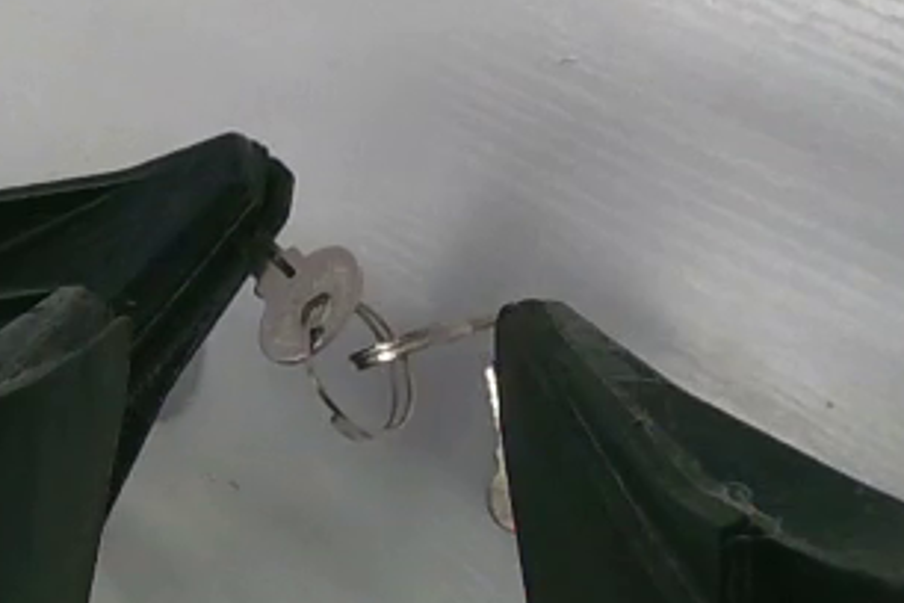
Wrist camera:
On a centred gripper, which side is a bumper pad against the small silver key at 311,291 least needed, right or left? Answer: Right
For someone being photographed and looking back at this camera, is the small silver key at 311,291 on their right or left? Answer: Right
